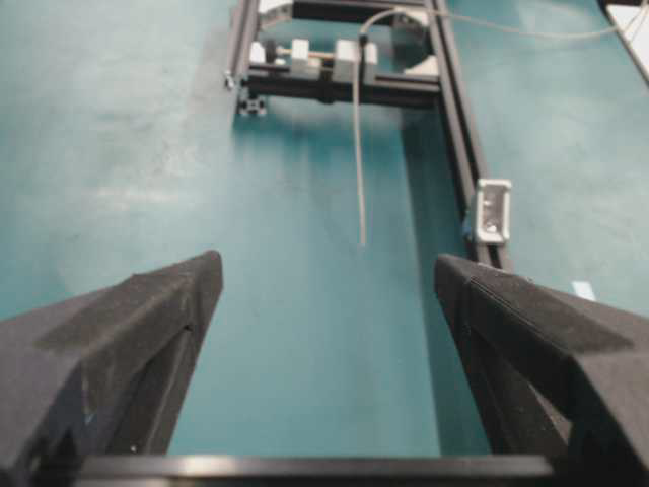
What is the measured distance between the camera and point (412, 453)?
33.0cm

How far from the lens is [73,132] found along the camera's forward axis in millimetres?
489

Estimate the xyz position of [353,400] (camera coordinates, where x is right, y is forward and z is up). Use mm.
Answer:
(21, 349, -87)

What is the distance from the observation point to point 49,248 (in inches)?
16.03

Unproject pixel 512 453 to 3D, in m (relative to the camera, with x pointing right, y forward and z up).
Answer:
(0.038, 0.122, -0.041)

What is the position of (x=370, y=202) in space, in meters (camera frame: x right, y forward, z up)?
(0.040, 0.458, 0.026)

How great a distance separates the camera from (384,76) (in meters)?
0.515

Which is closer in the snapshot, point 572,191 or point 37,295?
point 37,295

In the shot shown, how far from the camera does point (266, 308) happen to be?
38.7 cm

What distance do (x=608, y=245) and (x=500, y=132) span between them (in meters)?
0.133

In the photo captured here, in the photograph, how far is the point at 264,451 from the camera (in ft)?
1.071

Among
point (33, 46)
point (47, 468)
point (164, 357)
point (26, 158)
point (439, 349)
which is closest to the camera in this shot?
point (47, 468)

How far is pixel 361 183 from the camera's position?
1.547ft

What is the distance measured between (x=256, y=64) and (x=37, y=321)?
42.8 cm

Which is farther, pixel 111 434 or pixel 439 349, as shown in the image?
pixel 439 349

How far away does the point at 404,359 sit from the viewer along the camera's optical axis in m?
0.369

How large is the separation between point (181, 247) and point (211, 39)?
0.263m

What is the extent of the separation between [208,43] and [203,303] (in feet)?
1.597

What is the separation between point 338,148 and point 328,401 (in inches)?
8.59

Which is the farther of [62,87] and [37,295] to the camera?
[62,87]

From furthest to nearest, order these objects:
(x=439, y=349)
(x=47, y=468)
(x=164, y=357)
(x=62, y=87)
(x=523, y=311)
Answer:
1. (x=62, y=87)
2. (x=439, y=349)
3. (x=164, y=357)
4. (x=523, y=311)
5. (x=47, y=468)

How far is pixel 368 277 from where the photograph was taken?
0.410 metres

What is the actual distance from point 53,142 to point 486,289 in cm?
42.5
